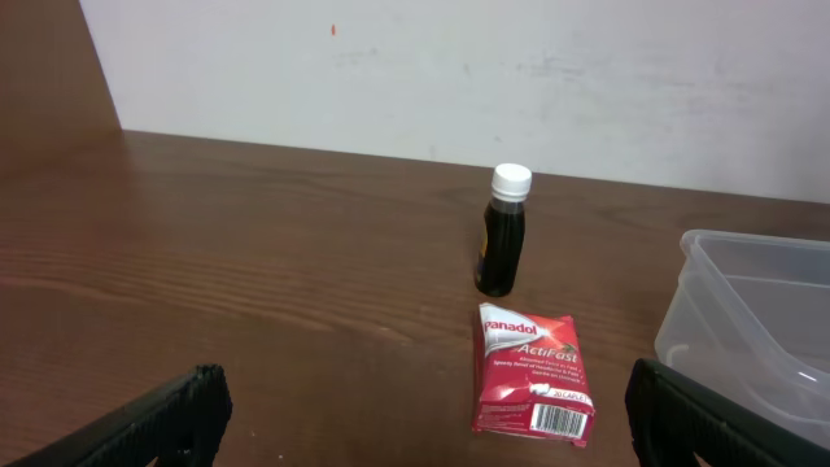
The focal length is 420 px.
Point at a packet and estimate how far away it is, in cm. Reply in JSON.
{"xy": [534, 402], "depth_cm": 24.9}
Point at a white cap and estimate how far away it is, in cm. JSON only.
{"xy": [511, 175], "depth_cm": 31.9}
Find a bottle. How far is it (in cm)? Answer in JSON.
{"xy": [502, 238], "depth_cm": 33.9}
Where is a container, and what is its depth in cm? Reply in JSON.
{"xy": [745, 331], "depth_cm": 22.2}
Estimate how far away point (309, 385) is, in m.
0.286
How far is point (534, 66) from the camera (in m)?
0.512
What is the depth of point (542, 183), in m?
0.570
